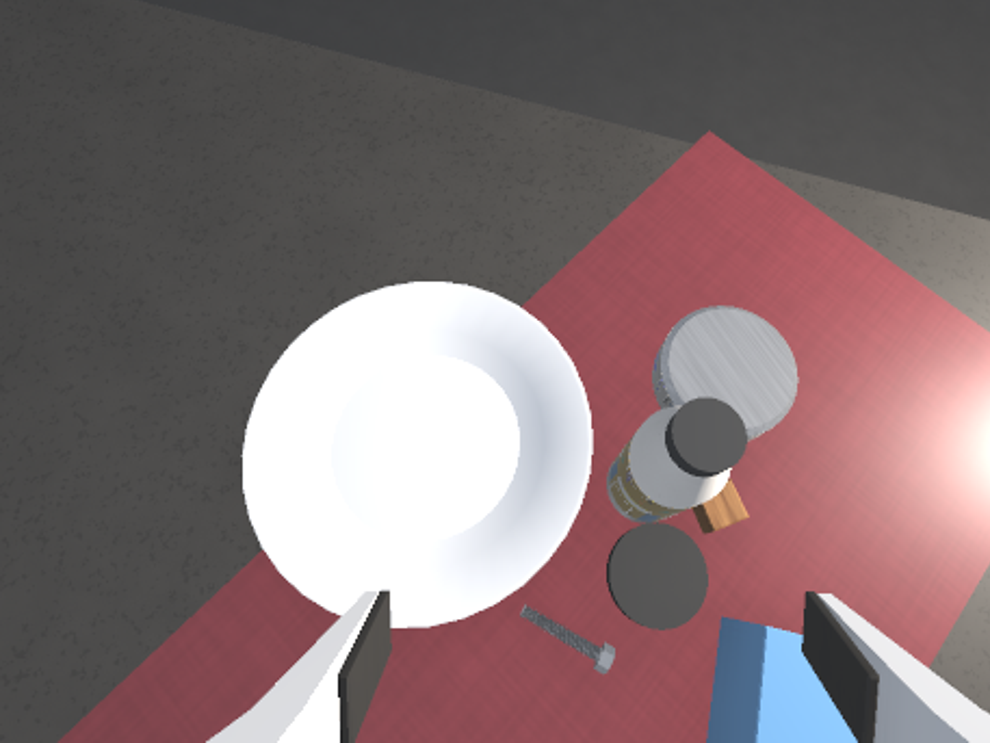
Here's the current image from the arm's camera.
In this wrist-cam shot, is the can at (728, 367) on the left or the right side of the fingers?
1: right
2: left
1: right
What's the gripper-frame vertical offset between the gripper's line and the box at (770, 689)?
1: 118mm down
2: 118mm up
1: 118mm down
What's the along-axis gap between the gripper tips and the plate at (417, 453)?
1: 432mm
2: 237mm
2: 237mm
